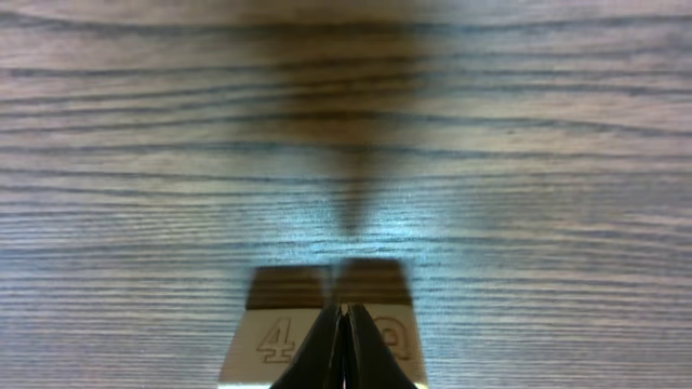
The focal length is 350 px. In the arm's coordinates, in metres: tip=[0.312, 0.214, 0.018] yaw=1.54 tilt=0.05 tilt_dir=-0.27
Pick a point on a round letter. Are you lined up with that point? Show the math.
Round letter: at (395, 337)
Spot straight below the gripper: (343, 263)
Gap right in the picture ≈ 0.017 m
Gap up in the picture ≈ -0.017 m
Picture right, in the arm's axes = (cos(yaw), sin(yaw)) = (cos(1.54), sin(1.54)) = (0.031, 1.000)
Picture up, in the arm's axes = (-sin(yaw), cos(yaw)) = (-1.000, 0.031)
Move = gap right · picture right + gap up · picture up = 0.017 · (0.031, 1.000) + (-0.017) · (-1.000, 0.031) = (0.018, 0.016) m
Target = tip + move = (0.312, 0.214) + (0.018, 0.016) = (0.330, 0.230) m
Distance to move = √(0.018² + 0.016²) = 0.024 m
Lined up (within 0.02 m)? 0.024 ≥ 0.02, so no
